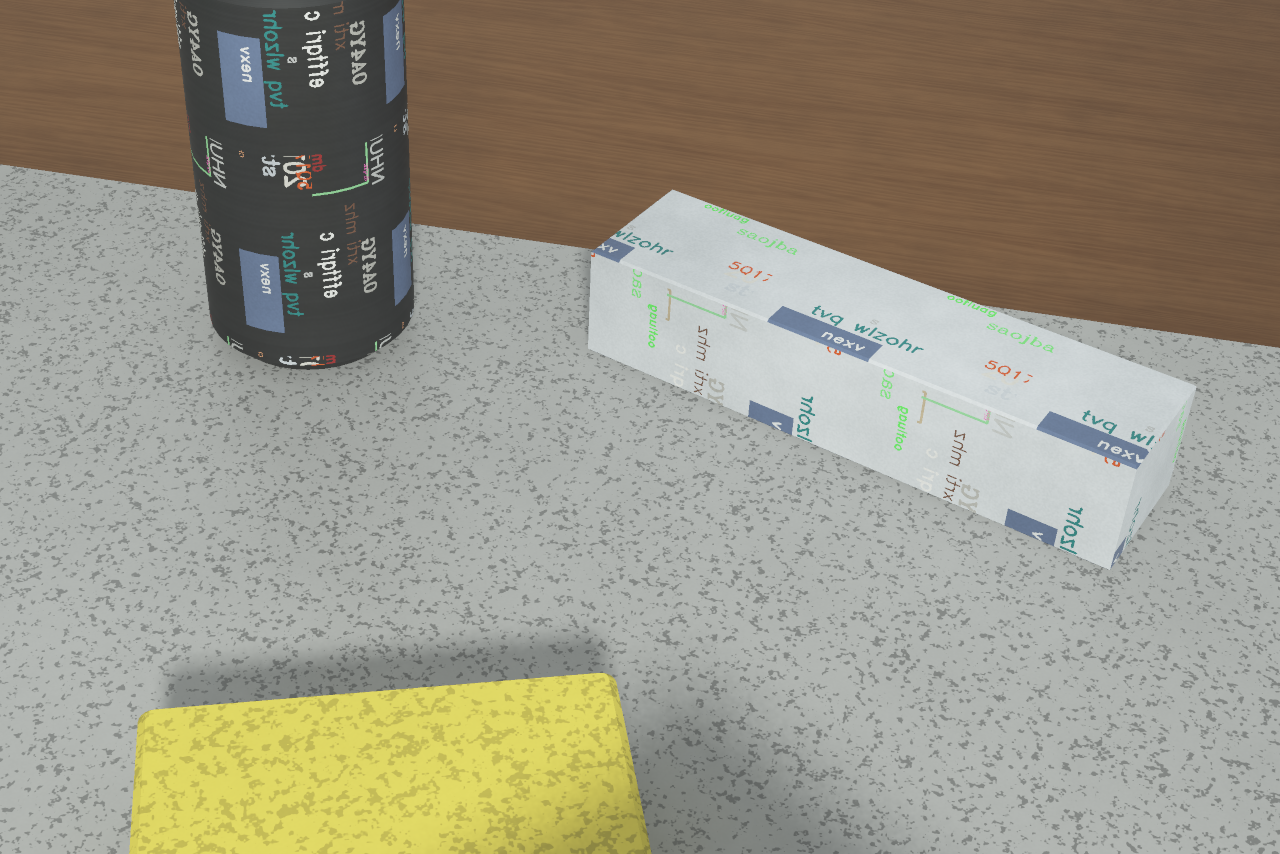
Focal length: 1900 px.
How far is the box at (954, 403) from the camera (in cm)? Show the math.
Real size ~ 18.8 cm
Edge pixels: (591, 267), (1168, 483)
Apparent size = sqrt((1168 - 591)**2 + (483 - 267)**2) = 616 px
Distance = focal length * real size / apparent size = 1900 * 18.8 / 616 = 58.0 cm
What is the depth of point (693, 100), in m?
2.28
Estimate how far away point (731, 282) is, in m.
0.58
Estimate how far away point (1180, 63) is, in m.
2.41
